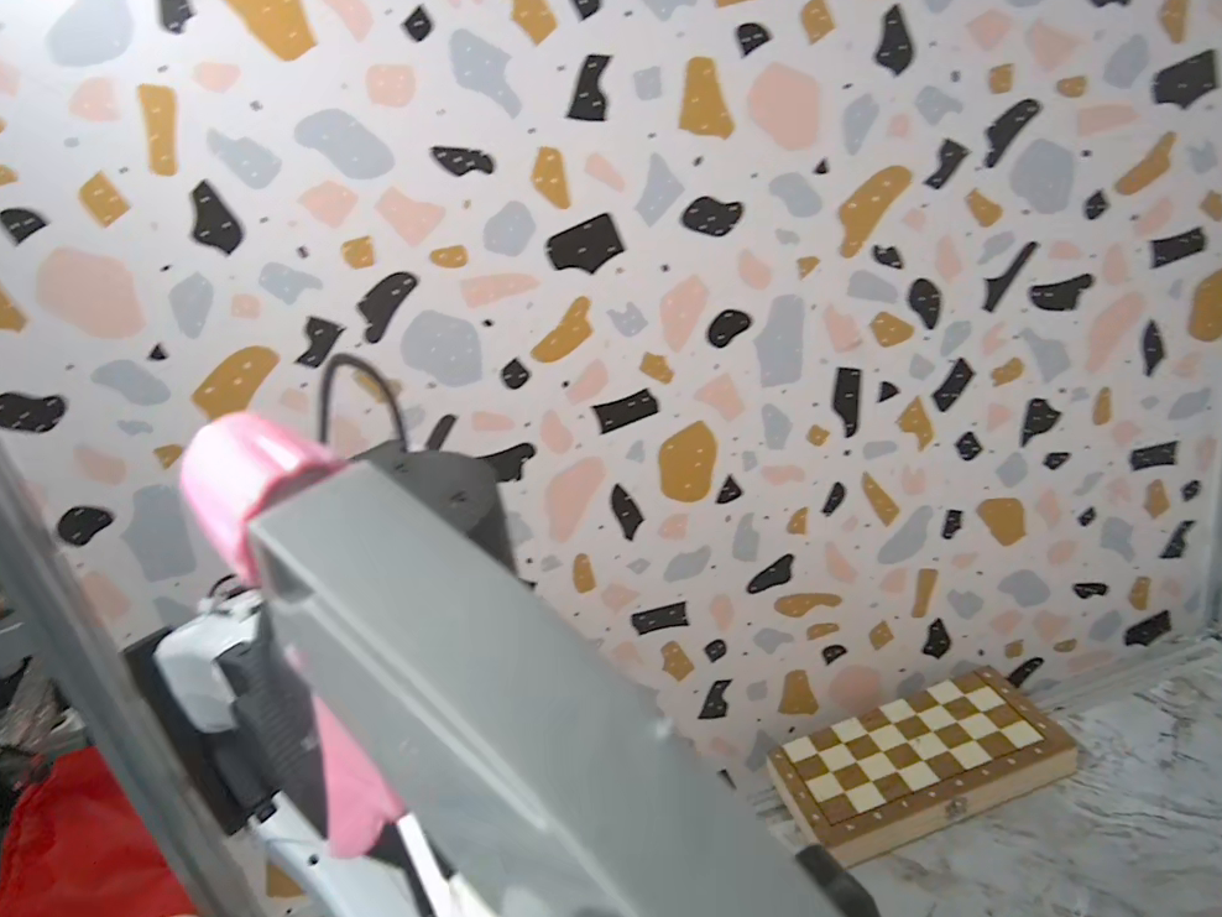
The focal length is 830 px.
(1) depth of the chessboard
In centimeters, please. Answer in JSON.
Solution: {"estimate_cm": 73.6}
(2) To pick up the chessboard, how wide is it across, in centimeters? Answer in JSON.
Solution: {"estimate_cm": 12.1}
(3) Roughly how long would you say the chessboard is, in centimeters? Answer in JSON.
Solution: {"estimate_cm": 24.3}
